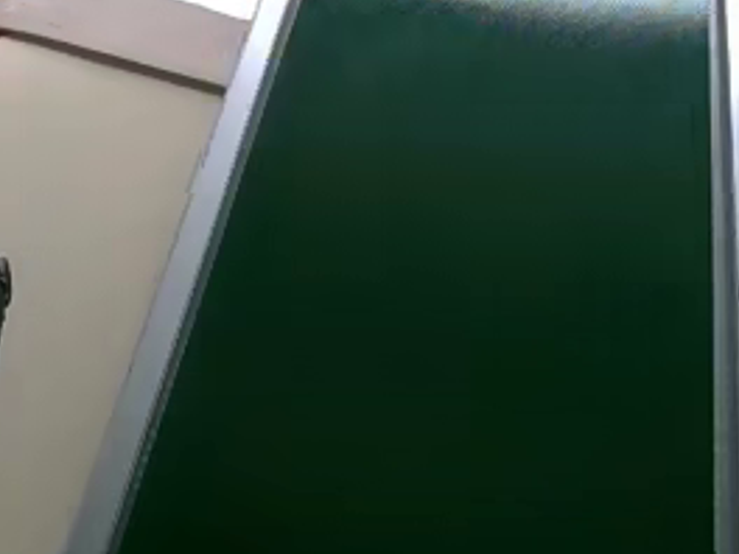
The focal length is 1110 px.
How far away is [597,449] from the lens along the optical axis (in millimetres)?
149

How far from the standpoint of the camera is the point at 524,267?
0.544 feet

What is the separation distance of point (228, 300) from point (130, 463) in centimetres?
2.9

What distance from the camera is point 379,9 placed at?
20.0 cm

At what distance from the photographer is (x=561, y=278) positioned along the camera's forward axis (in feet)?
0.539

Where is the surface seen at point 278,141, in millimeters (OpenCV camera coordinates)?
(-15, -23, 183)

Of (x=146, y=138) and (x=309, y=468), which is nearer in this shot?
(x=309, y=468)

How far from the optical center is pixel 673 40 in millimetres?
191

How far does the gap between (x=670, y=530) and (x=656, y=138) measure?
2.60 inches

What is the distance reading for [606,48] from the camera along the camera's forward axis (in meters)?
0.191

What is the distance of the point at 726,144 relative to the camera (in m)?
0.177

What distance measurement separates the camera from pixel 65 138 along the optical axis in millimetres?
278

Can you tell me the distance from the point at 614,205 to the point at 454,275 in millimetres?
28

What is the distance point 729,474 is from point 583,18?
0.286 feet

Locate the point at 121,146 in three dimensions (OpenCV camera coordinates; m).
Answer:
(-0.063, -0.033, 0.273)

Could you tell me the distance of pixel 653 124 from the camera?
18.0 centimetres

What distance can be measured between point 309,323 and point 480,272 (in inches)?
1.05

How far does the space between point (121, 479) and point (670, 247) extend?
3.41 inches

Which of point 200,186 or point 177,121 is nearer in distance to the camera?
point 200,186

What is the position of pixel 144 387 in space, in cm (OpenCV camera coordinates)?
(-3.2, 1.6, 15.7)
